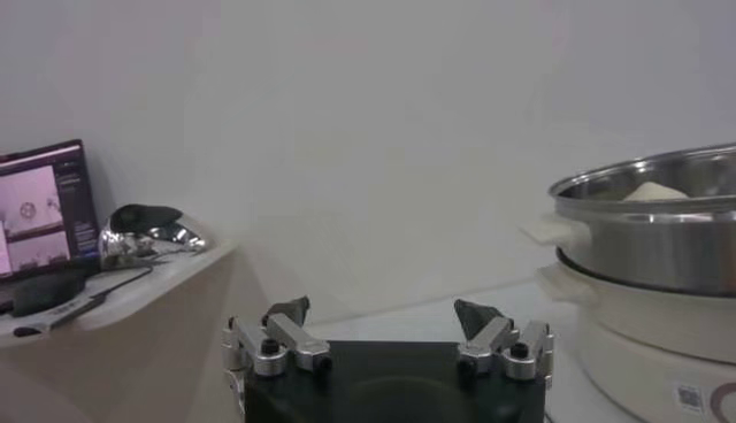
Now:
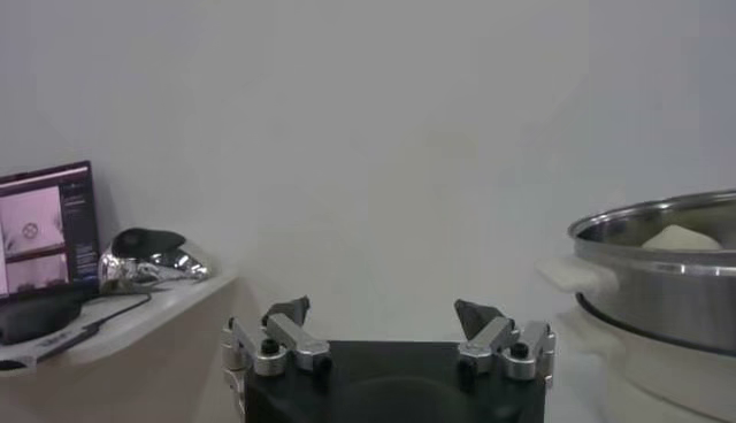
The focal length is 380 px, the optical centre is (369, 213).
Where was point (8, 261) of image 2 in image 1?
[9, 240]
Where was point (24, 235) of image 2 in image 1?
[22, 214]
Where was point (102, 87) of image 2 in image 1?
[88, 64]
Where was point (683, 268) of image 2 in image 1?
[651, 217]
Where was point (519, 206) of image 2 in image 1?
[506, 171]
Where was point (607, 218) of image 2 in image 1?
[587, 179]
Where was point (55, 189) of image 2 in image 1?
[49, 168]
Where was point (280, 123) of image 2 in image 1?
[269, 95]
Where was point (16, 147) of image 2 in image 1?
[5, 128]
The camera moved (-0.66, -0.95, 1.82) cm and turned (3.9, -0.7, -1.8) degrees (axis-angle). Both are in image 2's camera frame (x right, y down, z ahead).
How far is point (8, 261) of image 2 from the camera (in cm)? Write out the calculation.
Match in image 1: (9, 240)
Lens distortion: small
With the camera's turn undone = (9, 240) rotated by (-3.9, 0.7, 1.8) degrees = (14, 254)
Disparity in y = 254 - 261 = -7 px, too small to triangulate
Depth by eye ~ 71.3 cm
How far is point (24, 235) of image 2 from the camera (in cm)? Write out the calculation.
Match in image 1: (22, 214)
Lens distortion: small
With the camera's turn undone = (22, 214) rotated by (-3.9, 0.7, 1.8) degrees = (30, 229)
Disparity in x = 30 - 24 = 6 px, too small to triangulate
Depth by eye ~ 71.3 cm
